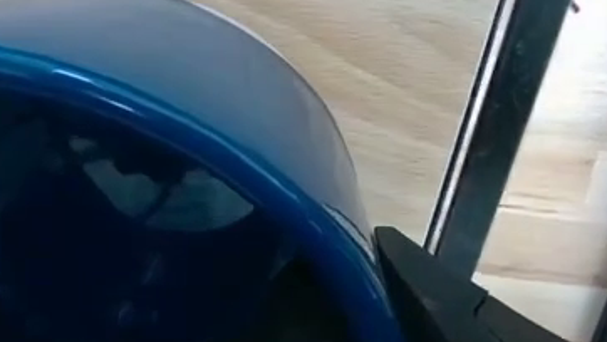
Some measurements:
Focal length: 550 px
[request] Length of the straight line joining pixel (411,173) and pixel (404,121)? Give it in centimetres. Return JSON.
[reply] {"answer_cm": 1.6}
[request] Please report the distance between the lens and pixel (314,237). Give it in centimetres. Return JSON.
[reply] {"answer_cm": 6.7}
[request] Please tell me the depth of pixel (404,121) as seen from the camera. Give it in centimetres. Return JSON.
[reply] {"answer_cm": 15.5}
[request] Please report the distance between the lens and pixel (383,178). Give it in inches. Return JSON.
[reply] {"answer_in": 6.4}
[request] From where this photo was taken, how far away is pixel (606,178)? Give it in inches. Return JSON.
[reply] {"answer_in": 12.3}
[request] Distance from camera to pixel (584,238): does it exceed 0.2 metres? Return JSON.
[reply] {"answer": true}
